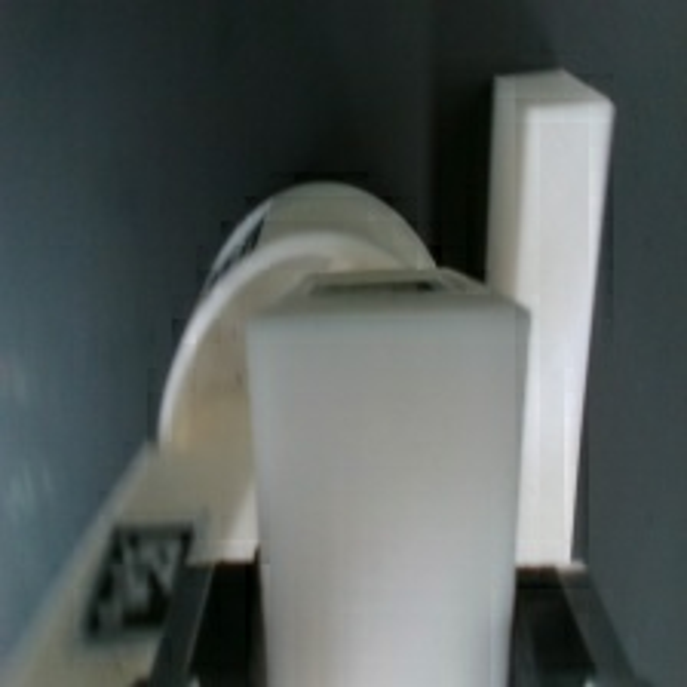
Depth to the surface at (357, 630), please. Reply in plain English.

It's roughly 74mm from the lens.

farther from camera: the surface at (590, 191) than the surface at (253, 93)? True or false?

false

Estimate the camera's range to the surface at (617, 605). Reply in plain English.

About 190mm from the camera.

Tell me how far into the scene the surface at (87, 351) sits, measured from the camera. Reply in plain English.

163mm.

